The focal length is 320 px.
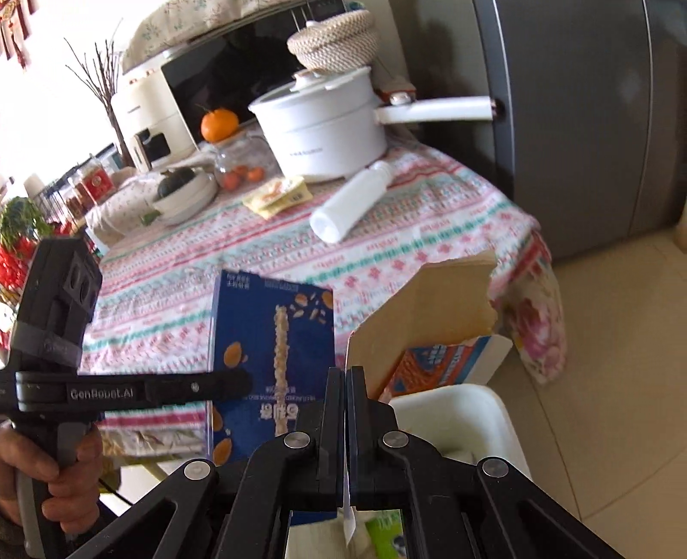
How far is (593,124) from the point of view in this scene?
1.322 feet

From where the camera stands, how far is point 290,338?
8.27 inches

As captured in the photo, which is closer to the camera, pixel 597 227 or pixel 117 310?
pixel 117 310

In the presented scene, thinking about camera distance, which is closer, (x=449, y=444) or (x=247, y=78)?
(x=449, y=444)

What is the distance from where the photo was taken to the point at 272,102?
44.8 centimetres

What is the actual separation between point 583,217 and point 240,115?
0.805m

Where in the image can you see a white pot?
[326, 129]

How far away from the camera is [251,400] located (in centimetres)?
18.4

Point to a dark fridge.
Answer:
(580, 129)

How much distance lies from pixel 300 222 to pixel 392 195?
147mm

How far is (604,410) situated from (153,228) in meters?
1.059

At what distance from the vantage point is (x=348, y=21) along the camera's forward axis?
16.04 inches

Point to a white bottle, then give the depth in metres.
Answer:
(350, 204), 0.416 metres

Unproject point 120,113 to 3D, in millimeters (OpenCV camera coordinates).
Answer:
(-645, -503, 639)

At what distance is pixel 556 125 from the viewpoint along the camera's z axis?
0.409 m

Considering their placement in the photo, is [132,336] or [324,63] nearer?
[132,336]

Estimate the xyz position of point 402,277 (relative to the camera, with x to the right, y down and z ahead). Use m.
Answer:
(0.059, -0.013, 0.337)

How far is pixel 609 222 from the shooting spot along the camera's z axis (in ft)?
1.846

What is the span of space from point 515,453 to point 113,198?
3.589 feet

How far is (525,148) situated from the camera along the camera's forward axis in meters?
0.440

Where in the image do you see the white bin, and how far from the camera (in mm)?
(472, 413), 290 mm
